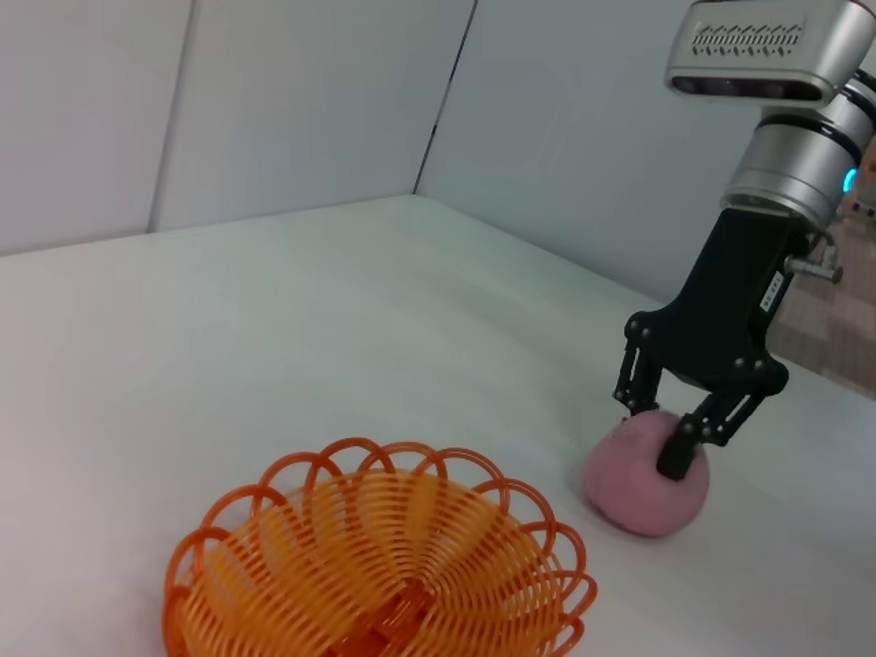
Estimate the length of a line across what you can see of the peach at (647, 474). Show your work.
Physical span ≈ 5.6 cm
Edge pixels: (608, 435), (692, 519)
Span in pixels = √((692 - 608)² + (519 - 435)²) = 119 px
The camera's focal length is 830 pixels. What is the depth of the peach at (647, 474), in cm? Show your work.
Distance from the camera = focal length × physical span / span in pixels = 830 × 5.6 / 119 = 39.1 cm
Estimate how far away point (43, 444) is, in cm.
34.4
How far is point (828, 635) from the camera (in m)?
0.394
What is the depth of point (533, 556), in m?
0.327
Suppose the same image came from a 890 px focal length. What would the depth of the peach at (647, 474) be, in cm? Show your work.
Distance from the camera = focal length × physical span / span in pixels = 890 × 5.6 / 119 = 41.9 cm
